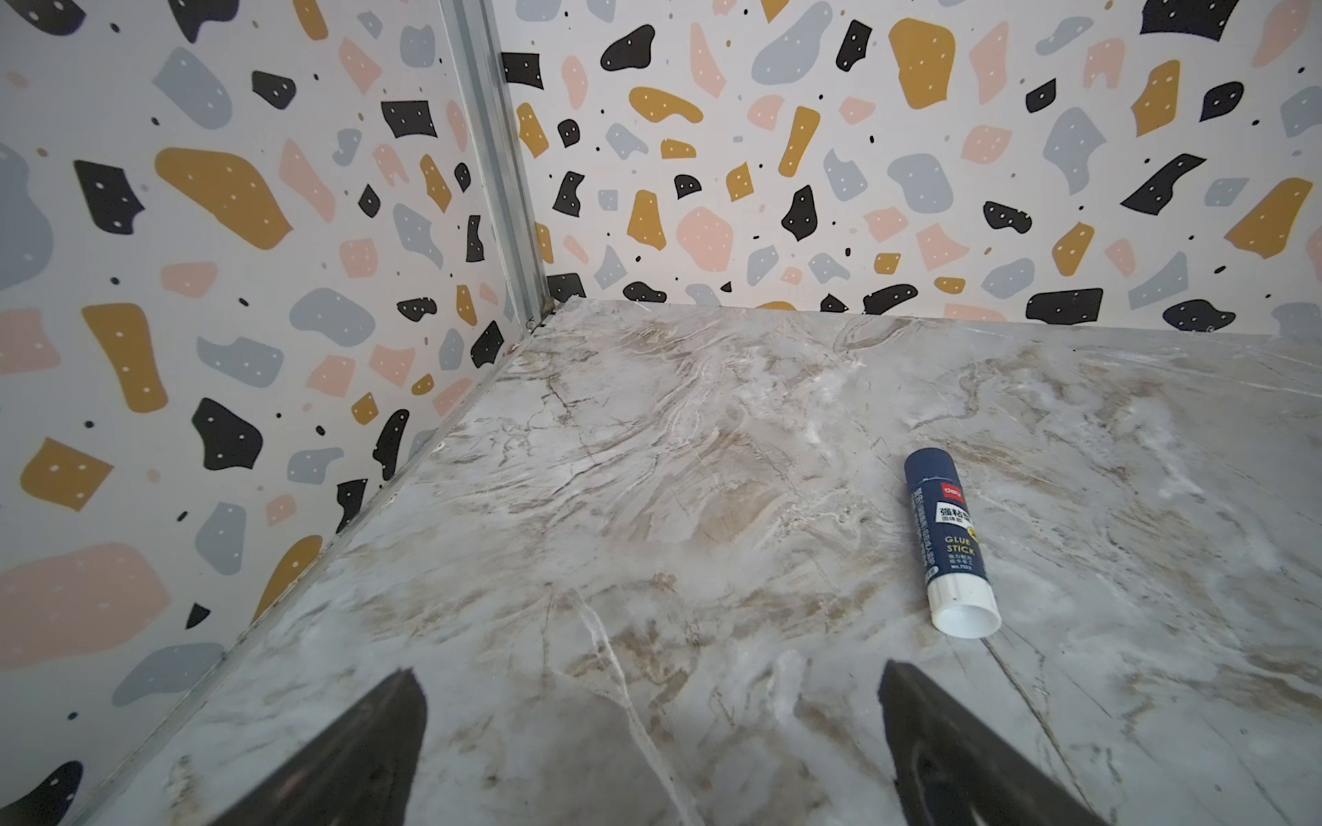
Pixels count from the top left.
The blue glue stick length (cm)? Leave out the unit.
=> 9.4
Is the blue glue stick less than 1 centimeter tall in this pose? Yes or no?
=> no
